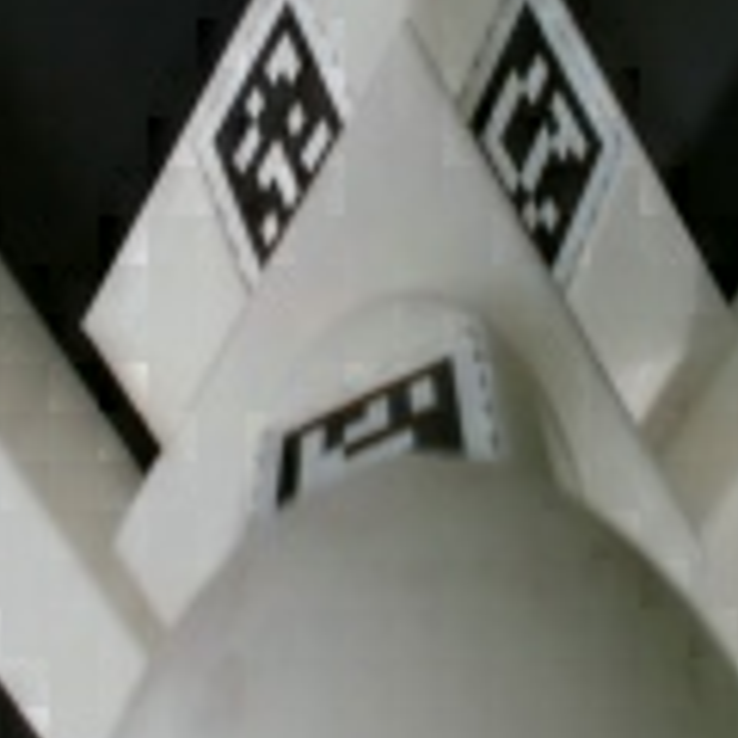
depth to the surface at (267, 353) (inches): 4.8
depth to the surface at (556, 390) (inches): 4.8
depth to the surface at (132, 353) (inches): 6.9
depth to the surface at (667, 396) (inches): 6.9
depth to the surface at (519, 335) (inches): 4.8
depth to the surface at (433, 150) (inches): 4.6
